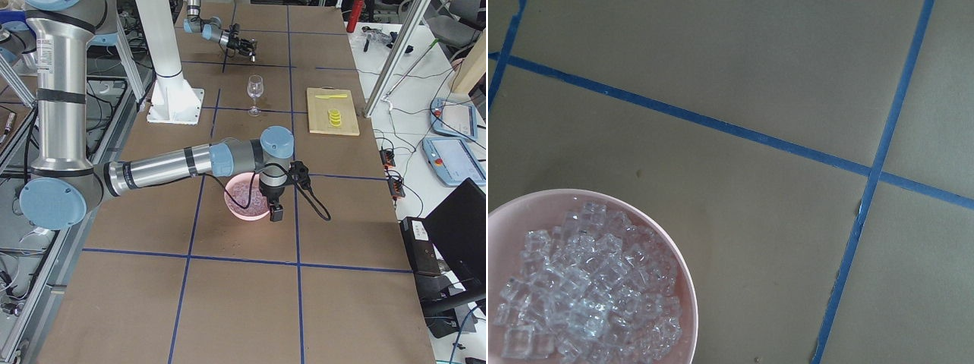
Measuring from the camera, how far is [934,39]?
0.36 meters

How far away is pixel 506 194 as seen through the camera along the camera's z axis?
36.4 cm

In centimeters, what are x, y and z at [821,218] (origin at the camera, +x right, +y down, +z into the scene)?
(9.3, 3.9, 36.4)

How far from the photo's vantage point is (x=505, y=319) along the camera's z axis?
317mm

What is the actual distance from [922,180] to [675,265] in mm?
265

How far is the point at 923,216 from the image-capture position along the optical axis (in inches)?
14.33

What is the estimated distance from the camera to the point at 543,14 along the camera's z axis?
0.36 metres

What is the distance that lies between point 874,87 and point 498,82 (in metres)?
0.39

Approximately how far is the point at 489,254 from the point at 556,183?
0.302 feet

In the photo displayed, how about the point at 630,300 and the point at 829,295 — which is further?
the point at 829,295

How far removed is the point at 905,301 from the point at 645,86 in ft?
1.15

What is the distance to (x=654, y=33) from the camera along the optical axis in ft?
1.20

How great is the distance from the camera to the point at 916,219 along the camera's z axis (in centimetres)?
36.4

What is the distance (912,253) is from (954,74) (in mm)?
192

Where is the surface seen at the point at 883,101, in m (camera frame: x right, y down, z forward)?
(0.157, -0.083, 0.364)

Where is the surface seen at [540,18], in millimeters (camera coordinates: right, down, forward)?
(-199, -169, 364)

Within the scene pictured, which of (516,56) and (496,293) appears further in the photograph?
(516,56)

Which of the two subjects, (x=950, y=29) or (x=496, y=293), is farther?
(x=950, y=29)

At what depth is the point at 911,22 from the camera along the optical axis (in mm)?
364

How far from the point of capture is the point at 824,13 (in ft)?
1.19

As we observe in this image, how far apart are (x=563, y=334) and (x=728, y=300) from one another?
157 mm
